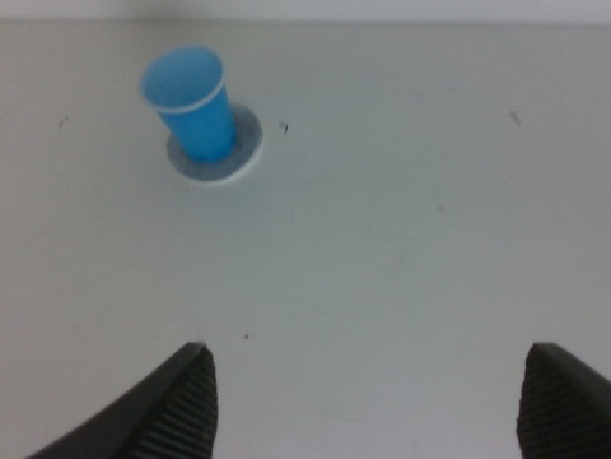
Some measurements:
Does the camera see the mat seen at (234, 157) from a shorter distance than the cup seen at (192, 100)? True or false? False.
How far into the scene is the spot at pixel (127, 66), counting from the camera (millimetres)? ~598 millimetres.
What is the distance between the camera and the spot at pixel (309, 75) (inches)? ~23.1 inches.
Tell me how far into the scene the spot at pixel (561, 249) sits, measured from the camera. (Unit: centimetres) ~44.2 centimetres.
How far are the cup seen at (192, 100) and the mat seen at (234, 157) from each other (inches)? ~3.4 inches.
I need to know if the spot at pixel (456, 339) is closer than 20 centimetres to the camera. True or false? False.
